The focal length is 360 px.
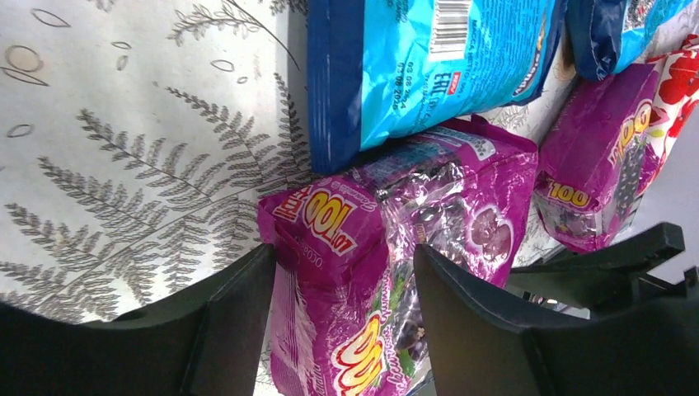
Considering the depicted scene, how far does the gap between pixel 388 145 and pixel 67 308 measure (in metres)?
0.148

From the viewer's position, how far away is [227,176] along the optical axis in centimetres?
15.4

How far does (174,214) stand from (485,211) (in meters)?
0.140

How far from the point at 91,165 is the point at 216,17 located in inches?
2.71

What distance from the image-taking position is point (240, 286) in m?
0.098

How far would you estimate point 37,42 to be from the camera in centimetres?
10.4

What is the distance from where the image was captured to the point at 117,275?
0.141 m

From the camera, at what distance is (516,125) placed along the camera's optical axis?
11.35 inches

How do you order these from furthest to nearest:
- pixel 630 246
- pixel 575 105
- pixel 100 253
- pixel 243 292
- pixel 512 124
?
1. pixel 575 105
2. pixel 512 124
3. pixel 630 246
4. pixel 100 253
5. pixel 243 292

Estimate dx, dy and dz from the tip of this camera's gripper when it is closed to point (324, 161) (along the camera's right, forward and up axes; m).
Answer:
(-0.010, 0.010, 0.037)

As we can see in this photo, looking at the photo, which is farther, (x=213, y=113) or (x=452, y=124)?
(x=452, y=124)

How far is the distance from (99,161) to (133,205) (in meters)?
0.020

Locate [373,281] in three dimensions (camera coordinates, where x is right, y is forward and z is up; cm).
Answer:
(0.9, 13.6, -3.0)

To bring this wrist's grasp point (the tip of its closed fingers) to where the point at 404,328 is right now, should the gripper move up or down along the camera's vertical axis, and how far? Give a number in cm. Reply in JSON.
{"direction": "down", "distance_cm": 4.2}

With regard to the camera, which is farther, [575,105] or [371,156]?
[575,105]

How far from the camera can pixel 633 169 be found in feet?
1.067

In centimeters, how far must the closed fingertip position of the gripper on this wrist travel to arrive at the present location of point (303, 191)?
2.9

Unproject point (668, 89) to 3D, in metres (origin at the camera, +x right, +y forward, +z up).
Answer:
(0.365, 0.404, 0.129)

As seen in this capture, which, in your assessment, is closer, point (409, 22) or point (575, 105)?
point (409, 22)

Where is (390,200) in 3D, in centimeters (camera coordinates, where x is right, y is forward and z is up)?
(1.5, 14.1, 0.0)

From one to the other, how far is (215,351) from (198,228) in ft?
0.280

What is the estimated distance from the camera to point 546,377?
55 millimetres

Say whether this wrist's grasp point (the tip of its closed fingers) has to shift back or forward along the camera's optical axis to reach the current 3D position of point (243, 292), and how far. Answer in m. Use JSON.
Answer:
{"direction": "back", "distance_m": 0.049}

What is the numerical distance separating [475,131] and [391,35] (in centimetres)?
8.0

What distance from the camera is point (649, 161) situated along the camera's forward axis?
368 mm

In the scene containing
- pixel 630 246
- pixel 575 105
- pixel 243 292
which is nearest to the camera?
pixel 243 292

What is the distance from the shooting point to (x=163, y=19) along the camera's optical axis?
0.120 m
